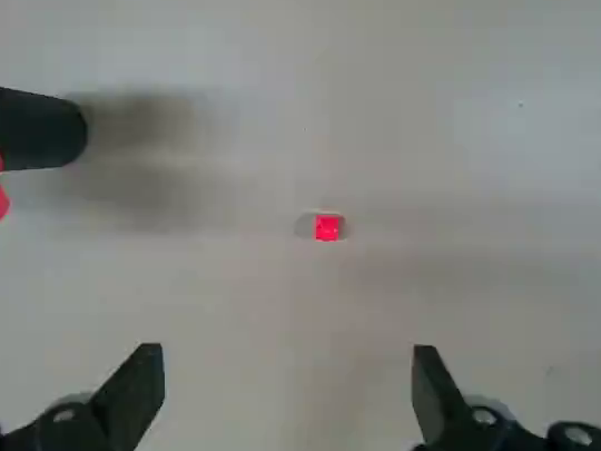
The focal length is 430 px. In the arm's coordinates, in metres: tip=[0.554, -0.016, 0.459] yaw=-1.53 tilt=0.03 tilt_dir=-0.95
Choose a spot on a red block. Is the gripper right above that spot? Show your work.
Red block: at (327, 228)
Spot straight below the gripper: (306, 211)
Error right in the picture: about 0.029 m
Error up in the picture: about -0.021 m
Picture right, in the arm's axes = (cos(yaw), sin(yaw)) = (cos(-1.53), sin(-1.53)) = (0.041, -0.999)
Picture up, in the arm's axes = (-sin(yaw), cos(yaw)) = (0.999, 0.041)
Move = error right * picture right + error up * picture up = 0.029 * (0.041, -0.999) + (-0.021) * (0.999, 0.041) = (-0.020, -0.030) m
New position = tip + move = (0.554, -0.016) + (-0.020, -0.030) = (0.534, -0.046) m
Length of the move = sqrt((-0.020)^2 + (-0.030)^2) = 0.036 m
Lined up (within 0.02 m)? 0.036 >= 0.02, so no
